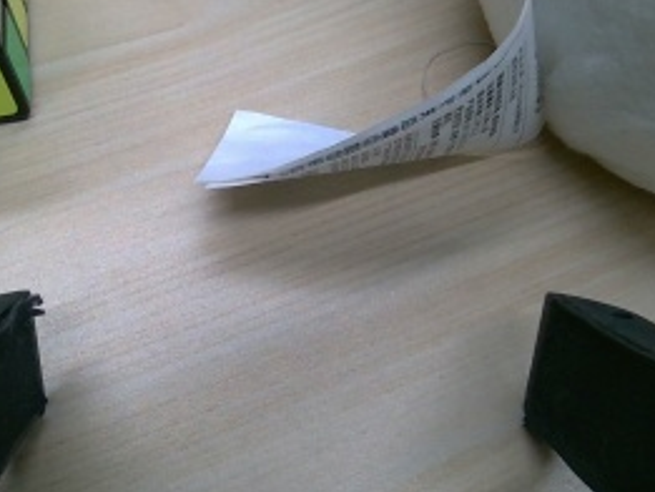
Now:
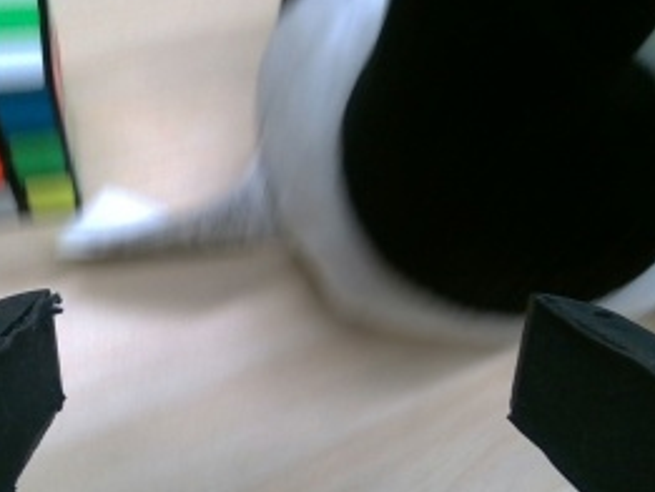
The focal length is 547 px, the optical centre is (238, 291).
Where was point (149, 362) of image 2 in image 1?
[111, 342]
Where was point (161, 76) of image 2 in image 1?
out of view
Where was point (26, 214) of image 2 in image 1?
out of view
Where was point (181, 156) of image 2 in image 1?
[177, 43]
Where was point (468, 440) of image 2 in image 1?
hidden
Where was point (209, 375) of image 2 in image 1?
[204, 362]
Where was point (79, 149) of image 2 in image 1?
[32, 38]
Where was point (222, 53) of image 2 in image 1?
out of view
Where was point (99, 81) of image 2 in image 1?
out of view
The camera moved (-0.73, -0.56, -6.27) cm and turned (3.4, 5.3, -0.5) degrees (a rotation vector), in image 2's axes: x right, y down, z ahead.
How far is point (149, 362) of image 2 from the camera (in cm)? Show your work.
Same point in image 1: (111, 342)
Lens distortion: small
Corrected for the turn = (111, 342) rotated by (-3.4, -5.3, 0.5) degrees = (55, 375)
Disparity in x = 55 - 149 = -94 px
Pixels from centre = 55 - 238 = -183 px
Depth = (focal length · move right - pixels from centre · move ahead) / disparity = (547 · (-0.73) - (-183) · (-6.27)) / (-94) = (-399.31 - 1147.41) / (-94) = -1546.72 / (-94) = 16.5 cm
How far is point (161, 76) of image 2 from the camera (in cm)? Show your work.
Same point in image 1: out of view, so can't triangulate
Depth ≈ 23.0 cm
